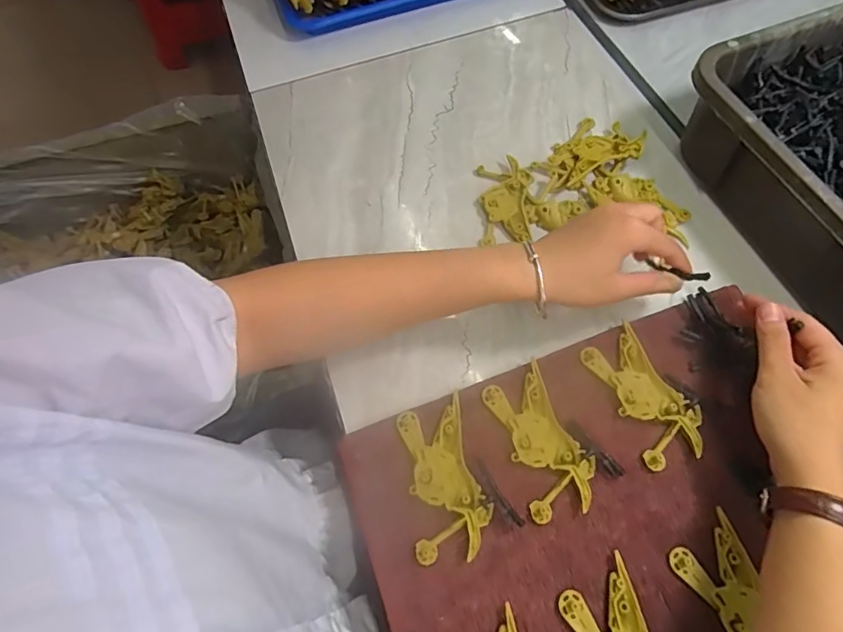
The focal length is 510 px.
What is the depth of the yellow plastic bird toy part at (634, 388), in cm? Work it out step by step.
Edges: (620, 328), (700, 458)
Actual size ≈ 11.5 cm
Size in pixels = √((700 − 620)² + (458 − 328)²) = 153 px
Distance from the camera = focal length × actual size / size in pixels = 510 × 11.5 / 153 = 38.3 cm
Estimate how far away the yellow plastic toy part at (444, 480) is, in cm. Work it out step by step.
Edges: (452, 396), (475, 558)
Actual size ≈ 11.3 cm
Size in pixels = √((475 − 452)² + (558 − 396)²) = 164 px
Distance from the camera = focal length × actual size / size in pixels = 510 × 11.3 / 164 = 35.1 cm
